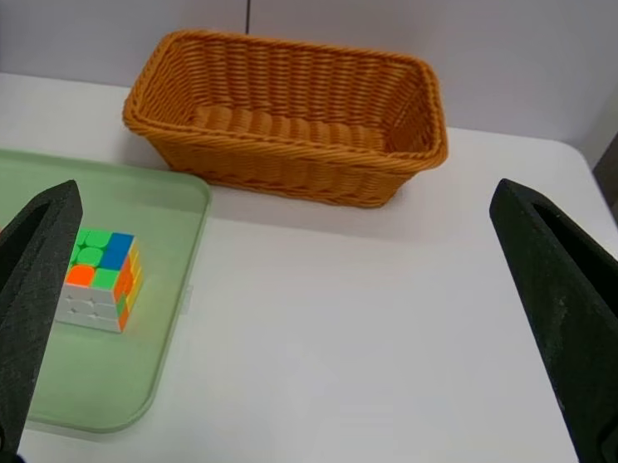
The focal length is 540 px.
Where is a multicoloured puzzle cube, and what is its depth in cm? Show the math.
Position in the image: (102, 282)
Edges: (91, 327), (115, 232)
Size in the image = √((115 - 91)² + (327 - 232)²) = 98 px
Real size ≈ 7.6 cm
Depth = focal length · real size / size in the image = 540 · 7.6 / 98 = 41.9 cm
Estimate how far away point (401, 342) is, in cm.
42.8
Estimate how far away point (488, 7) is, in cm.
54.0
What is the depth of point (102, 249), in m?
0.410
